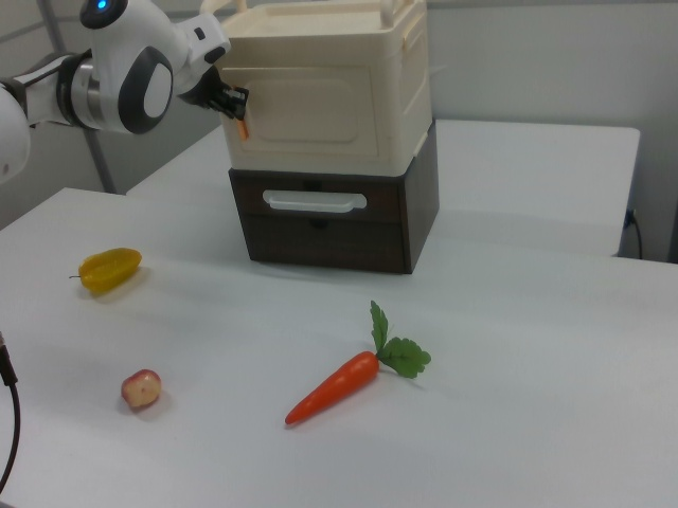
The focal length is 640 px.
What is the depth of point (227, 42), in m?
0.926
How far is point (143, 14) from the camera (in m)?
0.814
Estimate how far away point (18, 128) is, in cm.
65.4
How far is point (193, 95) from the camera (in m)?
0.980
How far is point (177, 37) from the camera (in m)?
0.888
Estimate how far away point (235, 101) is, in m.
1.040
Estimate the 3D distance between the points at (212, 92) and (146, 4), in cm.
19.4
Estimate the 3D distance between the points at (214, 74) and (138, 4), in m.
0.196
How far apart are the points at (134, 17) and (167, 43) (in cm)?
6.8
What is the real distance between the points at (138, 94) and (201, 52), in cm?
14.3
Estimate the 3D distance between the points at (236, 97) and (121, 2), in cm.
26.6
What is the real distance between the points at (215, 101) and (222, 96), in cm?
1.9
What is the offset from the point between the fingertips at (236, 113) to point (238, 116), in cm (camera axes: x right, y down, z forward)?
0.7, 1.0, -1.8
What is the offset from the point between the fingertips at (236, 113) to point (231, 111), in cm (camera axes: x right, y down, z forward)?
-0.1, 0.7, -4.9
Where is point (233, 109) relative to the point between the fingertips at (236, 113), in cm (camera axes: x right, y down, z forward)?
0.3, 0.4, -5.2
